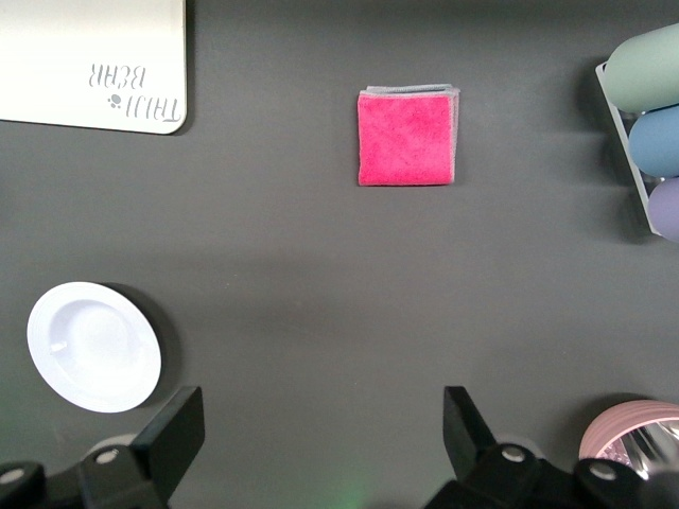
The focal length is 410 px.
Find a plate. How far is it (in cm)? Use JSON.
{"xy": [92, 344], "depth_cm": 64.8}
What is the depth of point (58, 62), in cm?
55.7
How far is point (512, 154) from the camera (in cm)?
51.7
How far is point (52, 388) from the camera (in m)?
0.70
